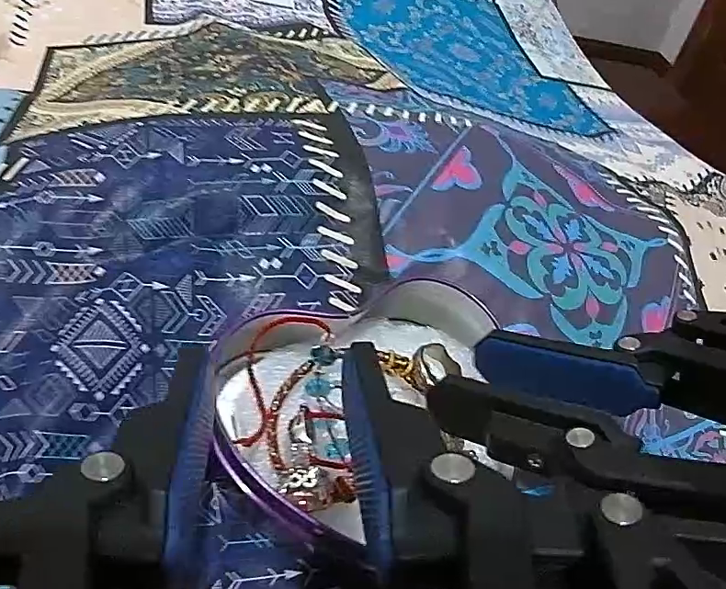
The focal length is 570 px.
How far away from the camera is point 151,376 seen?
174 mm

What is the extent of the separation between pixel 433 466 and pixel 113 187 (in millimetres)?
174

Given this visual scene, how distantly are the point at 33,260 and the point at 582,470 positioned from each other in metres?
0.184

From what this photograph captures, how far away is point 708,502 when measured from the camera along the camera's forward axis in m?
0.097

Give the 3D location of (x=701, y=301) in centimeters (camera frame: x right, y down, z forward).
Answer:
(19.9, 1.1, 28.9)

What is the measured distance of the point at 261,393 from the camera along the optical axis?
164mm

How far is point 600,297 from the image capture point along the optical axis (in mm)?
248

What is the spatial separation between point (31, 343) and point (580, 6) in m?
2.005

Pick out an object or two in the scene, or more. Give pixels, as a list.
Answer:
- red threads [270,400]

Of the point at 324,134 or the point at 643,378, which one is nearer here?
the point at 643,378

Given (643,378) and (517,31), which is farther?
(517,31)

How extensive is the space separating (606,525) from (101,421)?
14.5 cm

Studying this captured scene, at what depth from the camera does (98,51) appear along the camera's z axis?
0.339 m

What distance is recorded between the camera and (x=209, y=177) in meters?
0.213

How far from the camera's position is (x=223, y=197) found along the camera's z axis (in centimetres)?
21.2

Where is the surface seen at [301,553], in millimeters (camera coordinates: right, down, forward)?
(-16, 80, 160)

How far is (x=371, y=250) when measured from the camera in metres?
0.227

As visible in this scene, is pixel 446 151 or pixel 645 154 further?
pixel 645 154
